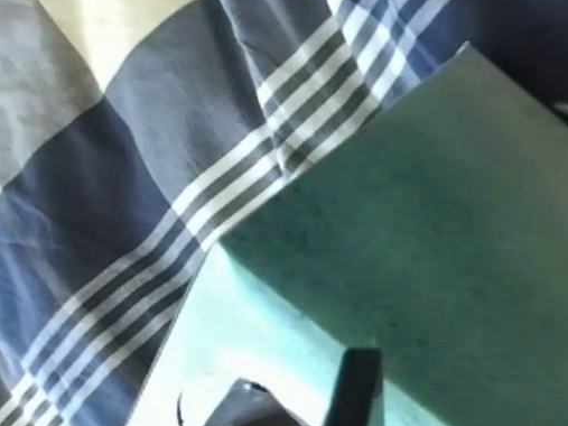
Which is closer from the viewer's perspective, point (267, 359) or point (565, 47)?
point (267, 359)

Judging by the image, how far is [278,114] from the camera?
321mm

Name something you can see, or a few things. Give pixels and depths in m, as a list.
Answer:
- light blue box (471, 301): 0.183 m

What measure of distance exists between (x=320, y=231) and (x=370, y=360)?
4.0 centimetres

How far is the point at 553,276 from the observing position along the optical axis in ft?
0.66

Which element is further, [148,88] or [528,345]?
[148,88]

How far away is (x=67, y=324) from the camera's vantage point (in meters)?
0.43

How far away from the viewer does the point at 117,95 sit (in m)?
0.36

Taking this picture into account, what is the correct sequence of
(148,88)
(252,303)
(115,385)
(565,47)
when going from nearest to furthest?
(252,303), (565,47), (148,88), (115,385)

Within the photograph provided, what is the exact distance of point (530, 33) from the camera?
254 mm

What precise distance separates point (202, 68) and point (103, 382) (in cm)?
17.4

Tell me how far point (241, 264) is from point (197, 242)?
198 mm

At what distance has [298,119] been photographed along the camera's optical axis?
31.7 centimetres

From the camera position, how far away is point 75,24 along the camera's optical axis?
1.182 feet

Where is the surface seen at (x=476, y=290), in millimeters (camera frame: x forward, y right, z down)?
(186, 44, 18)

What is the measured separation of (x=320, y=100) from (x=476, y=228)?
0.12 metres

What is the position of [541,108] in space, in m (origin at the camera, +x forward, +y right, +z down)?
(0.251, 0.080, -0.033)

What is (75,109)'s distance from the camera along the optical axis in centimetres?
37.6
